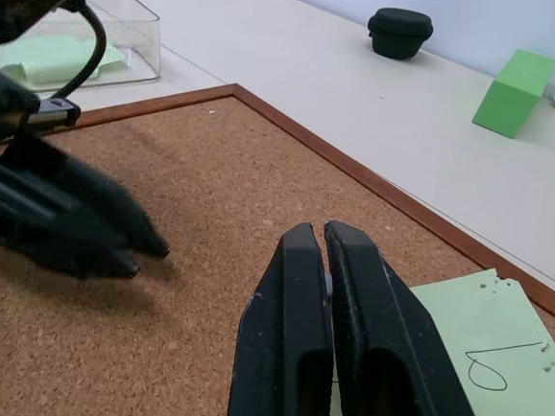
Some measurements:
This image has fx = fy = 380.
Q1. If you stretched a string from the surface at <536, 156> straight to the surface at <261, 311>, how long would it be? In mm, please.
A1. 397

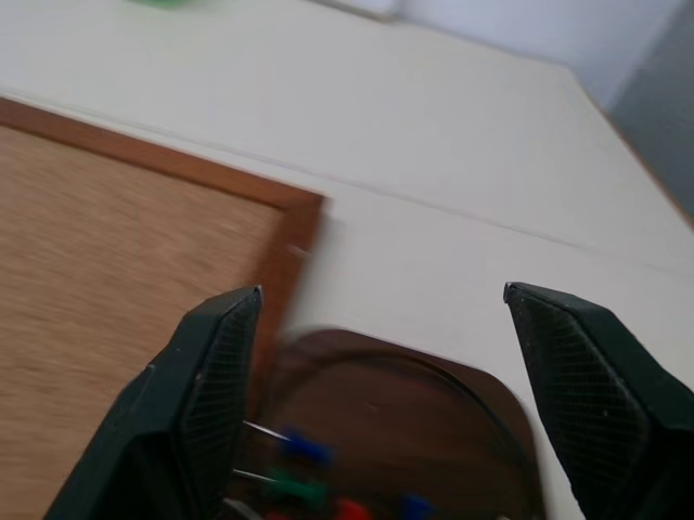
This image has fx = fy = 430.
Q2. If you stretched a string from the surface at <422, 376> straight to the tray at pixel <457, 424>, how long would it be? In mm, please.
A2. 19

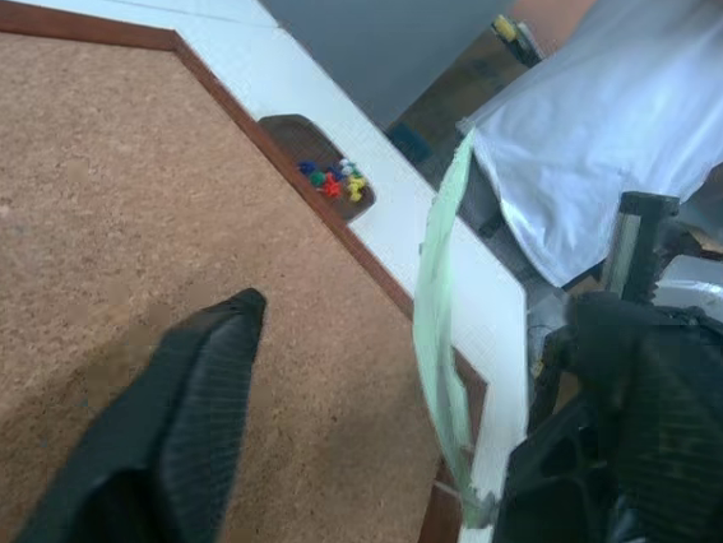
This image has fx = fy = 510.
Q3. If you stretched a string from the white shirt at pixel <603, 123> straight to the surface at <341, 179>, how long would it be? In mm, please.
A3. 566

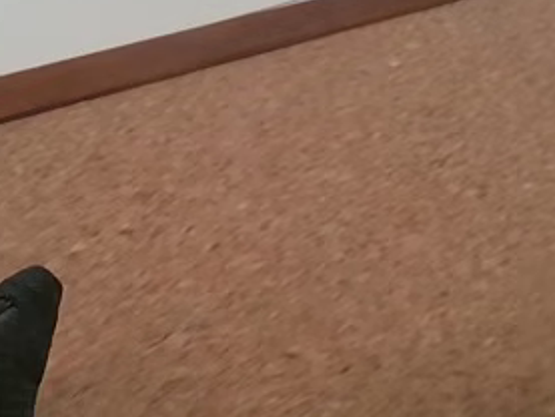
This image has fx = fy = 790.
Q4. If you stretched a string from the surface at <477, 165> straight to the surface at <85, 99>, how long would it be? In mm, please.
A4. 98

